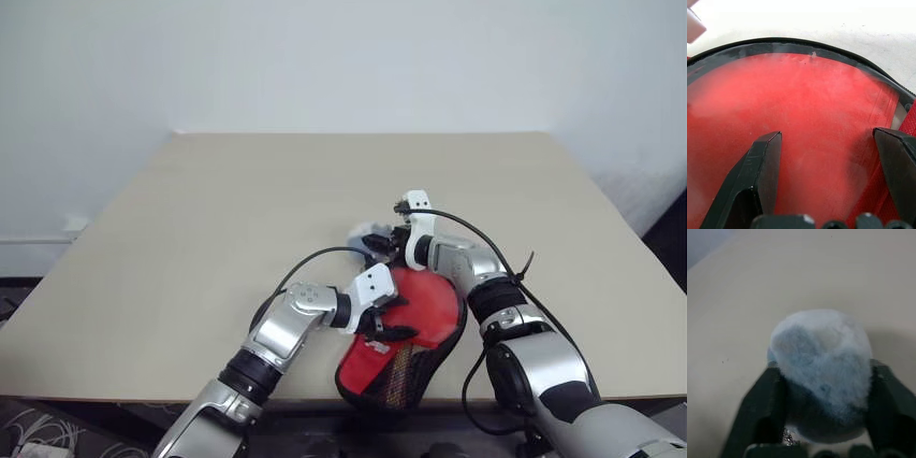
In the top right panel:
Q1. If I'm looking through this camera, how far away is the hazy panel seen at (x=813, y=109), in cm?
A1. 12.2

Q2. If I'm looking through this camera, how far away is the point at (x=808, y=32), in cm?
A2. 19.4

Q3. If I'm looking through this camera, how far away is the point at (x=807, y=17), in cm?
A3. 20.8

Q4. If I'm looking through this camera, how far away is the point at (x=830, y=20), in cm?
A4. 20.3

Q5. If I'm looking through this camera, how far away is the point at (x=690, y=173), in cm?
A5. 9.8

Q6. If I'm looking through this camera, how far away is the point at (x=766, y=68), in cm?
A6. 14.5

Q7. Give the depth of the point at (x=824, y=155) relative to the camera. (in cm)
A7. 10.3

